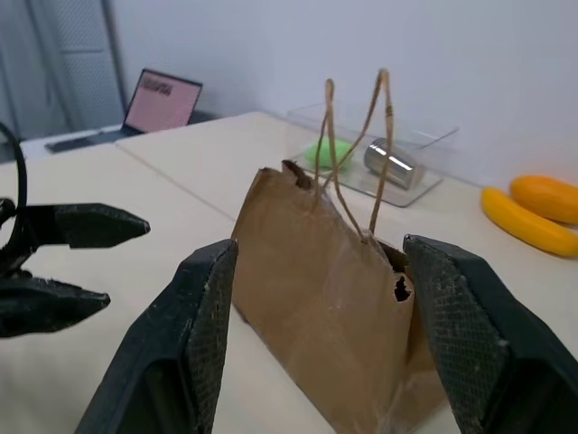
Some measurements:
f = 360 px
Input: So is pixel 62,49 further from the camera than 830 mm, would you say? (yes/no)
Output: yes
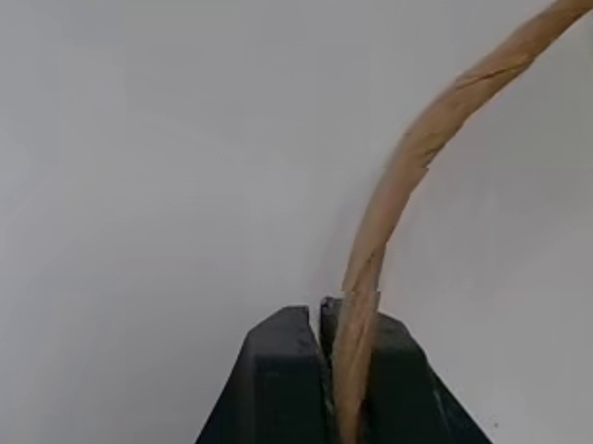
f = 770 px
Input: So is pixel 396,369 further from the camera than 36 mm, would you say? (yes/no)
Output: yes
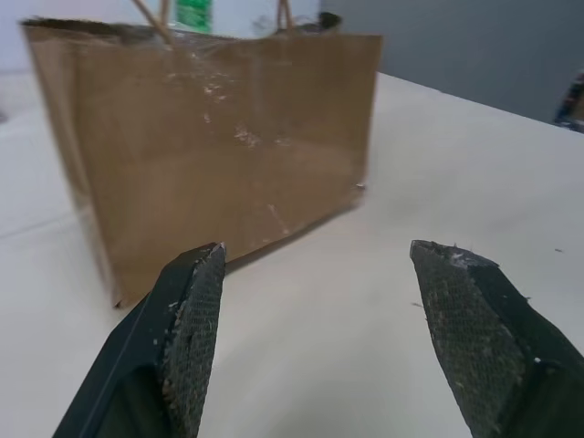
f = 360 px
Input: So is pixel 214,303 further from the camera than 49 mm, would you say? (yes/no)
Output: yes
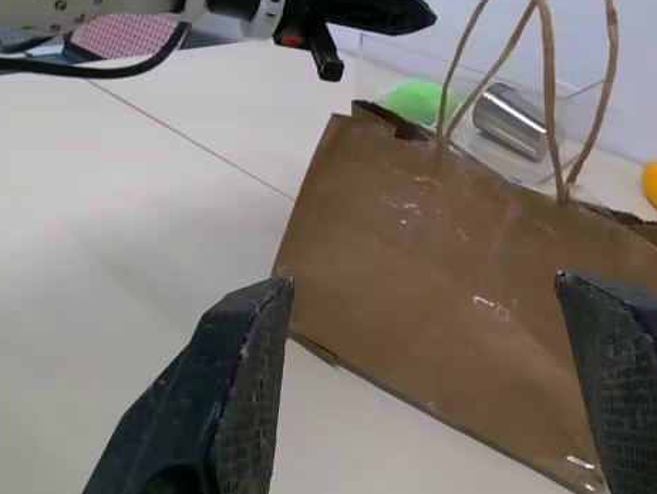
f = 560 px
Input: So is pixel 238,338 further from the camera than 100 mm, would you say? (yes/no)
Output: no
